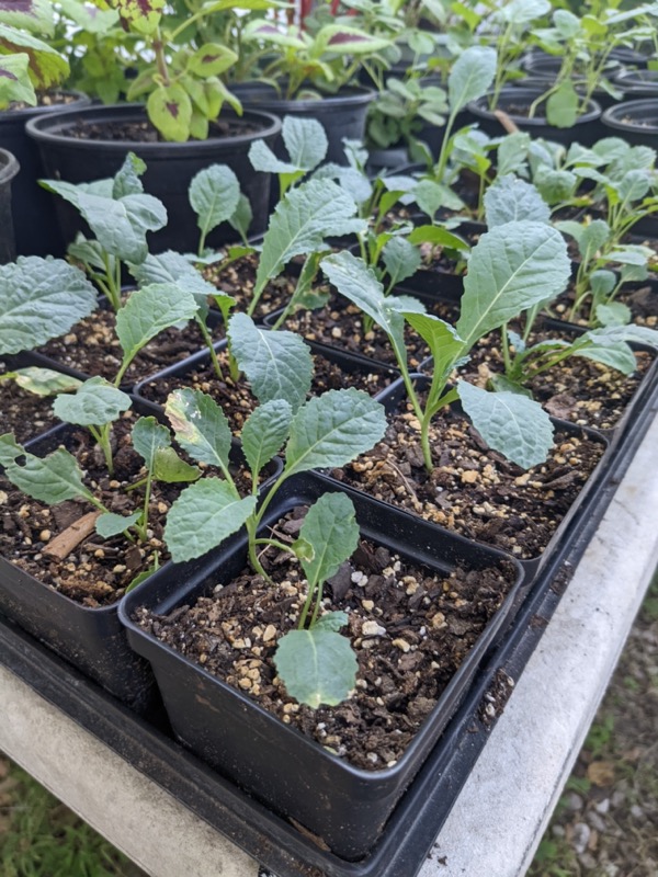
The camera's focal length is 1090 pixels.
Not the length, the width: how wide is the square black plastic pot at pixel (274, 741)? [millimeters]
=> 96 millimeters
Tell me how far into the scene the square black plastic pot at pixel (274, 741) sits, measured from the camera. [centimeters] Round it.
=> 32 centimeters
